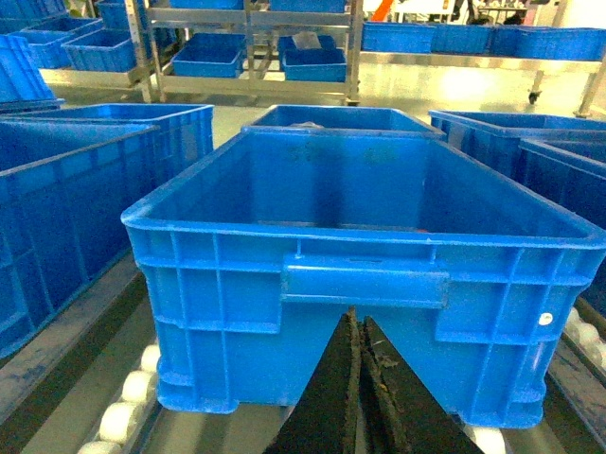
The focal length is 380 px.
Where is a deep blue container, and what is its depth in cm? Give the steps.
Location: (230, 276)
Edge pixels: (139, 265), (585, 287)
Apparent size = √((585 − 139)² + (287 − 265)²) = 447 px
True size ≈ 29.6 cm
Depth = focal length × true size ÷ apparent size = 380 × 29.6 ÷ 447 = 25.2 cm
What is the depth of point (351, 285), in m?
0.230
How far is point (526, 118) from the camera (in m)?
1.042
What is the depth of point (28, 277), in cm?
36.4
